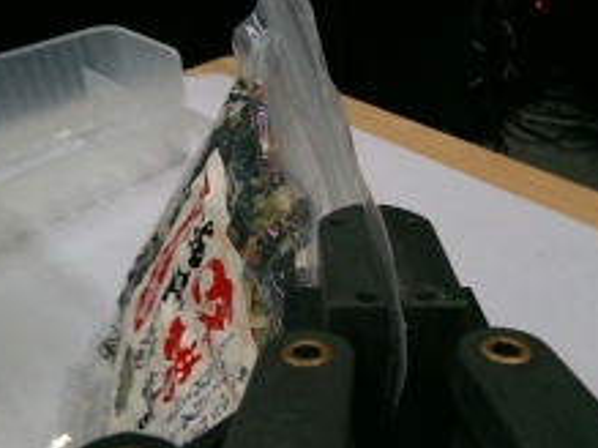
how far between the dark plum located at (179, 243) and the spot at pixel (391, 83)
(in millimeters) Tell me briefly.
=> I don't see the dark plum anywhere in the frame.
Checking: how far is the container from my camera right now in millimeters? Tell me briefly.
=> Maybe 569mm.
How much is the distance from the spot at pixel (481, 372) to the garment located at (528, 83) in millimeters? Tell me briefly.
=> This photo doesn't show any garment.
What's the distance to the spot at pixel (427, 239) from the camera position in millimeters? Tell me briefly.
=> Approximately 97mm.
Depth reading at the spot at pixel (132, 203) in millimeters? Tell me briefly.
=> About 479mm from the camera.
